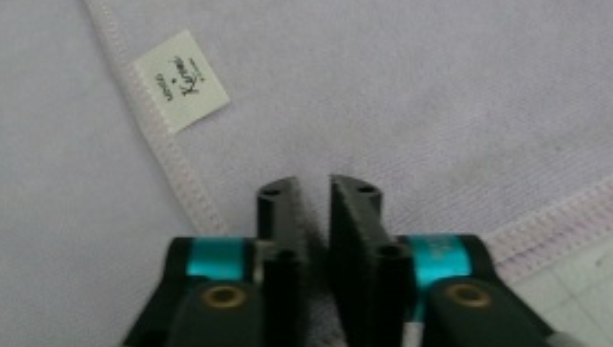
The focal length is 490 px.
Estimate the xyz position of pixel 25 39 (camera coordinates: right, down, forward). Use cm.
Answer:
(-8.9, -4.3, 14.8)

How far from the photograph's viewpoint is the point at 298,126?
133mm

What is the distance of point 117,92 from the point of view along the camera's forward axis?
137 mm

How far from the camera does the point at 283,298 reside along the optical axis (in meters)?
0.07

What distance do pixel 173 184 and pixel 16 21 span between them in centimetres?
8.6

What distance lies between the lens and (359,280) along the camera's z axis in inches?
3.16

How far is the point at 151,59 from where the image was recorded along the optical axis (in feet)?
0.47

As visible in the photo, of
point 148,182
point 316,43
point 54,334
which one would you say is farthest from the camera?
point 316,43

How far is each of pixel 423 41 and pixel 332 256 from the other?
8.2 cm

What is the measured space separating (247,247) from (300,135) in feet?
0.18

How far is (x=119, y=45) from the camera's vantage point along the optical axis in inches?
5.78

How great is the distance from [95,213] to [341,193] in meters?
0.06

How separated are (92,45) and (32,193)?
53 millimetres

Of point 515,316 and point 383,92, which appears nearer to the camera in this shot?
point 515,316

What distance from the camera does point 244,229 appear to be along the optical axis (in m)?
0.10

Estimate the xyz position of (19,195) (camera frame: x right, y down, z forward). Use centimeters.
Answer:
(-7.4, 0.6, 11.8)

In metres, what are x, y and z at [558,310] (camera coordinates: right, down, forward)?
(0.054, 0.030, 0.109)

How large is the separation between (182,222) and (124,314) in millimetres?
29

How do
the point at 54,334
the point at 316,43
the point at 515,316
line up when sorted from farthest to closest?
the point at 316,43, the point at 54,334, the point at 515,316

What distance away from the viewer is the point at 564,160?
128 millimetres

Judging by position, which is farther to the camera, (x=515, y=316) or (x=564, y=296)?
(x=564, y=296)

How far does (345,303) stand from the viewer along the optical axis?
8.7cm

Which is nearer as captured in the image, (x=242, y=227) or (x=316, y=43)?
(x=242, y=227)
